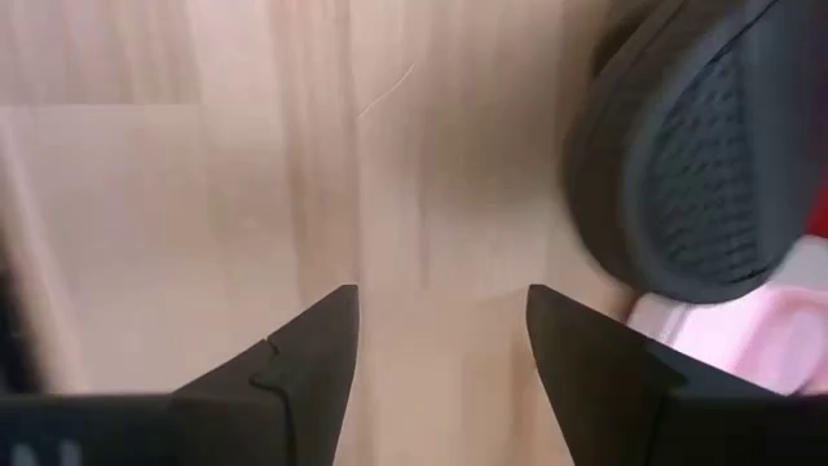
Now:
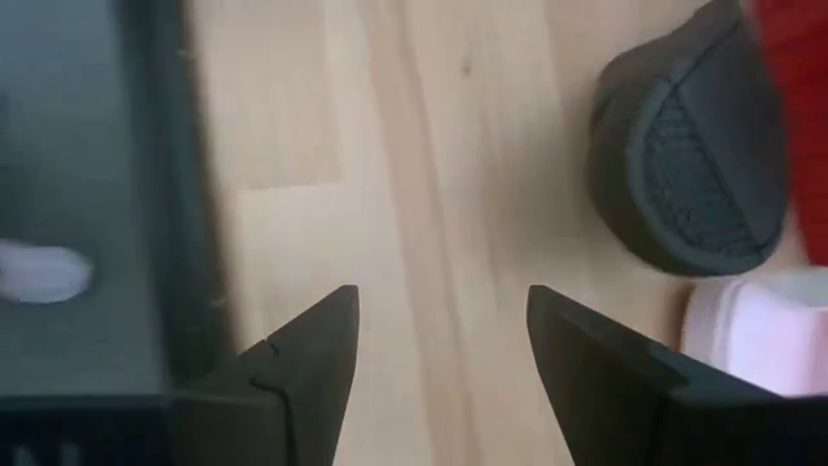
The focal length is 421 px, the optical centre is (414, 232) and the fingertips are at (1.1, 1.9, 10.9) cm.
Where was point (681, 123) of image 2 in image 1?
[728, 93]
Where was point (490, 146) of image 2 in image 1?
[446, 63]
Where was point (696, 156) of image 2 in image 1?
[729, 151]
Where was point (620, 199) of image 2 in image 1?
[600, 209]
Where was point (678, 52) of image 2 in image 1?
out of view
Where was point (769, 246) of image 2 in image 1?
[770, 268]
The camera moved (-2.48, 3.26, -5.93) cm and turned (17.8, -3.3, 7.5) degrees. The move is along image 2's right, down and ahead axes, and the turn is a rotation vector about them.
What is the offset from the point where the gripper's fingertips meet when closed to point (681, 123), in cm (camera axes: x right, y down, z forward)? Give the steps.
Same point in image 1: (728, 93)
Lens distortion: small
With the camera's turn undone = (728, 93) rotated by (-17.8, 3.3, -7.5) degrees = (732, 186)
Shift in y = 186 - 123 = 63 px
Pixels from centre = 186 - 232 = -46 px
Depth = (focal length * move down - pixels from centre * move ahead) / shift = (421 * 3.26 - (-46) * (-5.93)) / 63 = (1372.46 - 272.78) / 63 = 1099.68 / 63 = 17.5 cm
Right of the camera = (x - centre x) * depth / focal length = (681 - 414) * 17.5 / 421 = 11.1 cm
Down from the camera = (y - centre y) * depth / focal length = (123 - 232) * 17.5 / 421 = -4.5 cm
Offset = (right, down, depth) - fingertips = (11.1, -4.5, 17.5) - (1.1, 1.9, 10.9) = (10.0, -6.4, 6.6) cm
Between the fingers? no
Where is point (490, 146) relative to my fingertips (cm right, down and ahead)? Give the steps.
Same point in image 1: (446, 63)
Lens distortion: small
With the camera's turn undone = (446, 63) rotated by (-17.8, 3.3, -7.5) degrees = (455, 197)
Shift in y = 197 - 146 = 51 px
Pixels from centre = 197 - 232 = -35 px
Depth = (focal length * move down - pixels from centre * move ahead) / shift = (421 * 3.26 - (-35) * (-5.93)) / 51 = (1372.46 - 207.55) / 51 = 1164.91 / 51 = 22.8 cm
Right of the camera = (x - centre x) * depth / focal length = (490 - 414) * 22.8 / 421 = 4.1 cm
Down from the camera = (y - centre y) * depth / focal length = (146 - 232) * 22.8 / 421 = -4.7 cm
Offset = (right, down, depth) - fingertips = (4.1, -4.7, 22.8) - (1.1, 1.9, 10.9) = (3.0, -6.6, 11.9) cm
Between the fingers? no
